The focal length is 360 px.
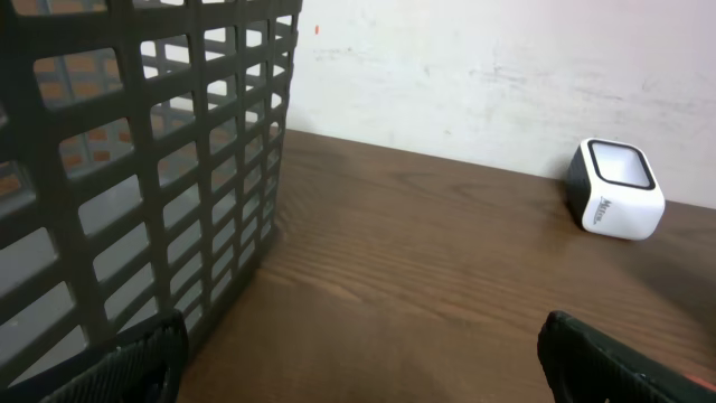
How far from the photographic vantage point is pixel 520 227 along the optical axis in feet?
1.484

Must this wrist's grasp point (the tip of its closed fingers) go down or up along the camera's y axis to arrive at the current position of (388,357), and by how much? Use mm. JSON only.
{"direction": "down", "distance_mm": 85}

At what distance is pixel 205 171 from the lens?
18.0 cm

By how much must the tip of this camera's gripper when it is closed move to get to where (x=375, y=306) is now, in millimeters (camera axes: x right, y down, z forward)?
(14, 57, 222)

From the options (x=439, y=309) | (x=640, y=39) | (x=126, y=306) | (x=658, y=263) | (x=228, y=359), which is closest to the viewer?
(x=126, y=306)

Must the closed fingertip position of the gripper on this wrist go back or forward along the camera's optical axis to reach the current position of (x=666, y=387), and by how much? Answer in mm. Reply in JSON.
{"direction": "back", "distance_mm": 36}

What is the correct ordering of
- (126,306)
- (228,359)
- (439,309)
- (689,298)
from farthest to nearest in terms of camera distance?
(689,298)
(439,309)
(228,359)
(126,306)

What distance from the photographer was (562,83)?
1.702 ft

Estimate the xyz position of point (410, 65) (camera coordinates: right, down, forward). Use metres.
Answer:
(0.075, -0.207, 0.549)

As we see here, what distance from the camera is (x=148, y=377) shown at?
0.082 meters

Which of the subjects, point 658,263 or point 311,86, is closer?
point 658,263

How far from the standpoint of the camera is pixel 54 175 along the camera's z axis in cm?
10.3

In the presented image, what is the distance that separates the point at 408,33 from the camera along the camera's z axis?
1.733 ft

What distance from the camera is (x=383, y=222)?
427 millimetres

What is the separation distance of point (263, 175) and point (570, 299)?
312 millimetres

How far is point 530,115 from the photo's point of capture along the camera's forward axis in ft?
1.803

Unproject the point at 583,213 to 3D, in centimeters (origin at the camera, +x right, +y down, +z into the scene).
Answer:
(28.0, 1.4, 45.4)

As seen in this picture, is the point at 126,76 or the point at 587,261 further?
the point at 587,261

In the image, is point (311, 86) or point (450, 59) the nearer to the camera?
point (450, 59)

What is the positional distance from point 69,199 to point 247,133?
11.5cm

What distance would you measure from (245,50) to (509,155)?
1.636 feet

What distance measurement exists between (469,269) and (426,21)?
35.6cm

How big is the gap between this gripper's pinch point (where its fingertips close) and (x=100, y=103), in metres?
0.103

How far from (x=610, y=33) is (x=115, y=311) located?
609mm

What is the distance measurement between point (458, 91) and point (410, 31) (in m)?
0.113

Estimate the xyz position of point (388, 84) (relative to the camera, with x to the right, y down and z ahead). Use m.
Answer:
(0.044, -0.185, 0.570)

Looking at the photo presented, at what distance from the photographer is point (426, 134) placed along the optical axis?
598mm
